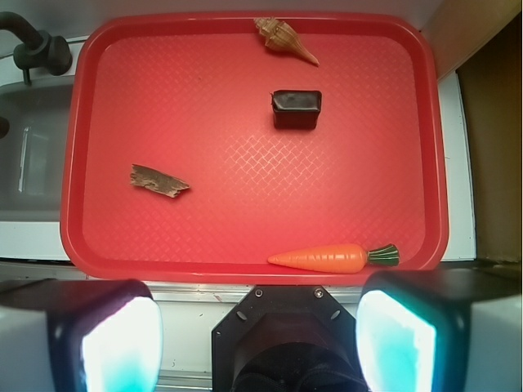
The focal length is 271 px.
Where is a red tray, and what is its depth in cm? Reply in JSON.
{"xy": [246, 270], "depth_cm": 27.3}
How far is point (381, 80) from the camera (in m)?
0.300
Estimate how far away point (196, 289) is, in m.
0.283
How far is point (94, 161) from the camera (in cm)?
30.1
